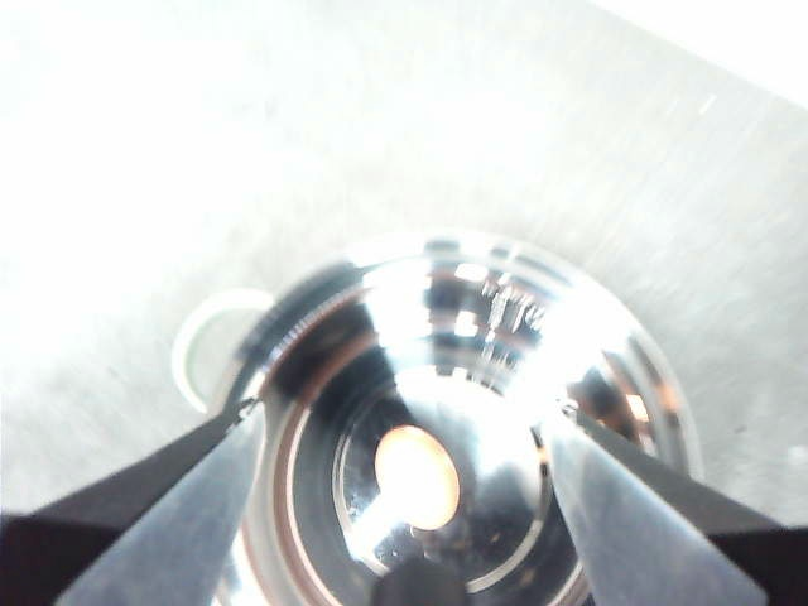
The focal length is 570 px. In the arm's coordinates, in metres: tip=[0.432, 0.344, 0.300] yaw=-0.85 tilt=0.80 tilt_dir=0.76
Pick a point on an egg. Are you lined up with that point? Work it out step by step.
Egg: pixel (417, 475)
Where the gripper would land if lowered straight down: (423, 503)
Gap right in the picture ≈ -0.004 m
Gap up in the picture ≈ 0.017 m
Picture right, in the arm's axes = (cos(yaw), sin(yaw)) = (cos(-0.85), sin(-0.85)) = (0.660, -0.751)
Picture up, in the arm's axes = (-sin(yaw), cos(yaw)) = (0.751, 0.660)
Move = gap right × picture right + gap up × picture up = -0.004 × (0.660, -0.751) + 0.017 × (0.751, 0.660) = (0.010, 0.014) m
Target = tip + move = (0.432, 0.344) + (0.010, 0.014) = (0.442, 0.358) m
Distance to move = √(0.010² + 0.014²) = 0.017 m
Lined up (within 0.02 m)? 0.017 < 0.02, so yes
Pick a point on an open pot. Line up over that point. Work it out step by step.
Open pot: pixel (467, 418)
Where the gripper would land if lowered straight down: (423, 503)
Gap right in the picture ≈ 0.029 m
Gap up in the picture ≈ 0.052 m
Picture right, in the arm's axes = (cos(yaw), sin(yaw)) = (cos(-0.85), sin(-0.85)) = (0.660, -0.751)
Picture up, in the arm's axes = (-sin(yaw), cos(yaw)) = (0.751, 0.660)
Move = gap right × picture right + gap up × picture up = 0.029 × (0.660, -0.751) + 0.052 × (0.751, 0.660) = (0.058, 0.013) m
Target = tip + move = (0.432, 0.344) + (0.058, 0.013) = (0.490, 0.357) m
Distance to move = √(0.058² + 0.013²) = 0.059 m
Lined up before moving (within 0.02 m)? 0.059 ≥ 0.02, so no
